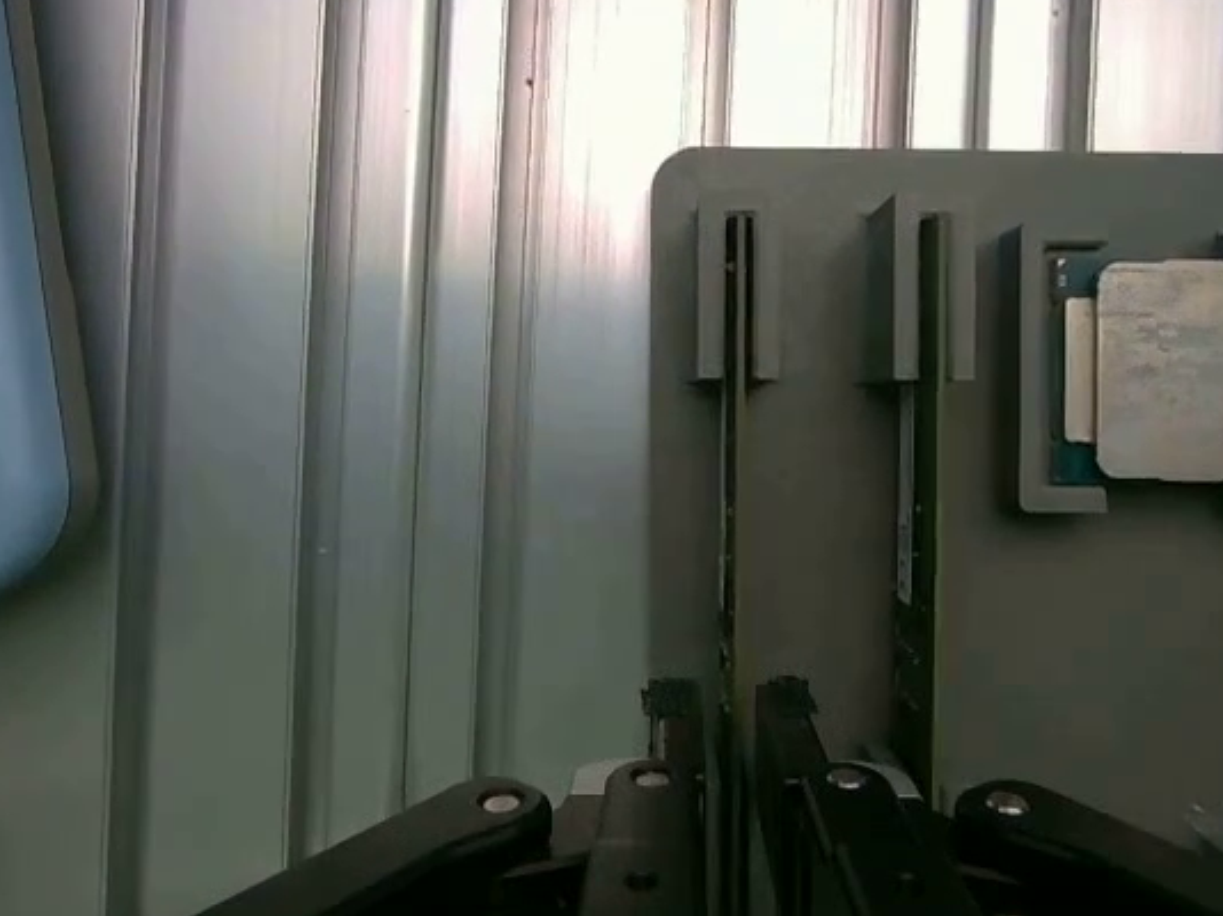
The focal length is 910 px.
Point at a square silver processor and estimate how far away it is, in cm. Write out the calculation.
Position in the image: (1201, 340)
Edge pixels: (1202, 262), (1202, 482)
Size in pixels = 482 - 262 = 220 px
Actual size: about 4.3 cm
Distance from the camera = focal length * actual size / size in pixels = 910 * 4.3 / 220 = 17.8 cm
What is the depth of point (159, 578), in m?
0.194
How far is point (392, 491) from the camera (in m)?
0.195
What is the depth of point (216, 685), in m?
0.194
